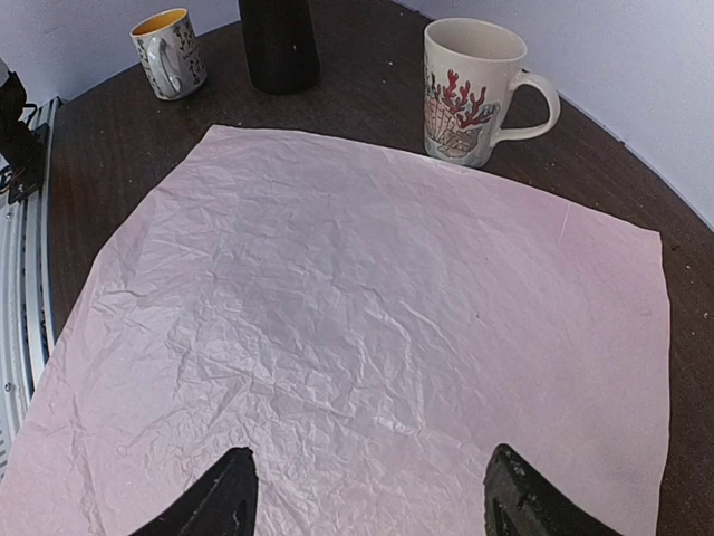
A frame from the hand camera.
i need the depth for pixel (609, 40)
The depth is 36.8 centimeters.
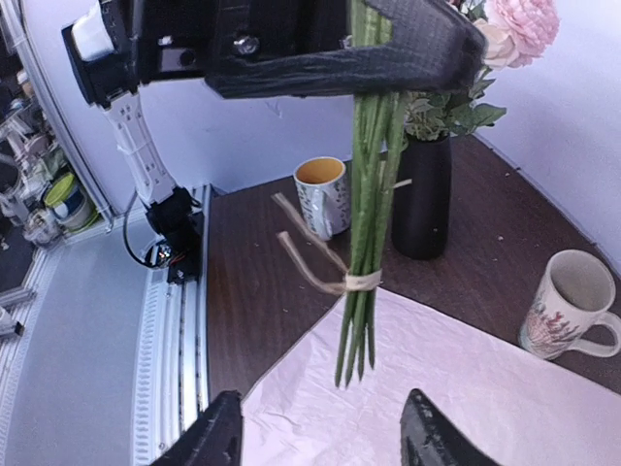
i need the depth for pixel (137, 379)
The depth is 43.1 centimeters.
